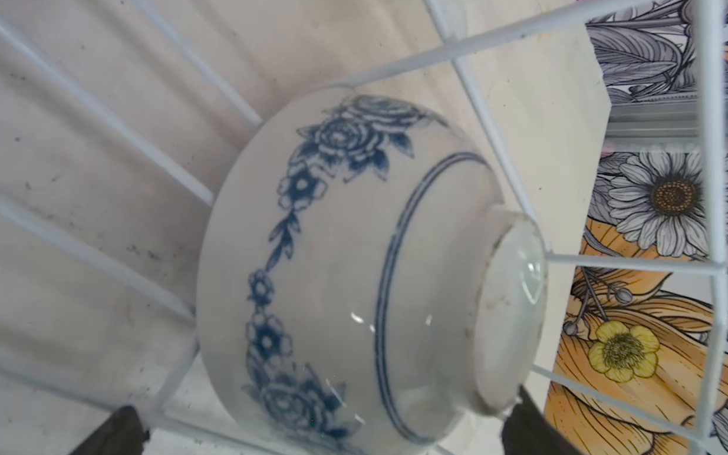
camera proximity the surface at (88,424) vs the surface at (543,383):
the surface at (88,424)
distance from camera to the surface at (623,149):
51.3 centimeters
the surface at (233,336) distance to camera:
9.4 centimeters
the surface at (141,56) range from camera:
10.5 centimeters
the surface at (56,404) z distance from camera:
10.3 centimeters
